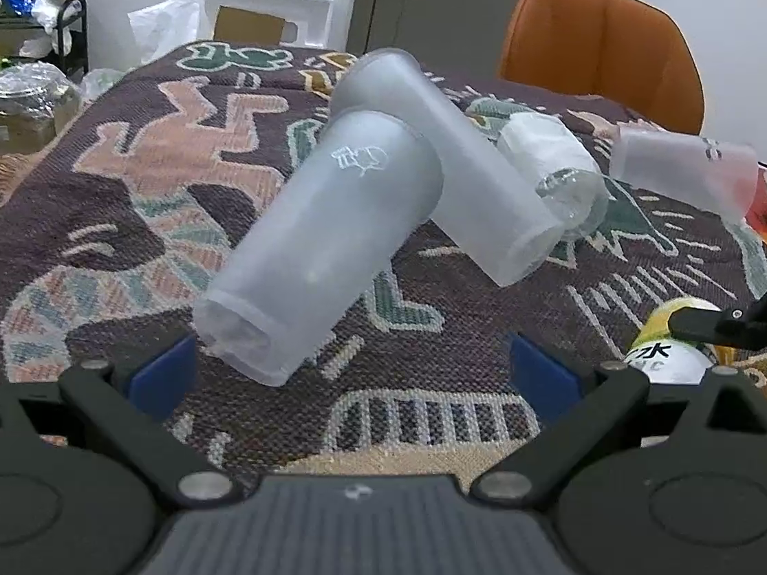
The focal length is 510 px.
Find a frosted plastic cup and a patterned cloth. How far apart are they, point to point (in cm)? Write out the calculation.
Frosted plastic cup: at (366, 184), depth ≈ 25.7 cm
Patterned cloth: at (99, 252), depth ≈ 27.0 cm
Gap in the image plane ≈ 15.9 cm
Depth gap = 27.0 - 25.7 = 1.3 cm
Straight-line distance = √(gap in the image plane² + depth gap²) = √(15.9² + 1.3²) = 16.0 cm
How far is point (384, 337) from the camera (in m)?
0.261
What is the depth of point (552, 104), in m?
0.590
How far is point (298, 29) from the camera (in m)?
1.701
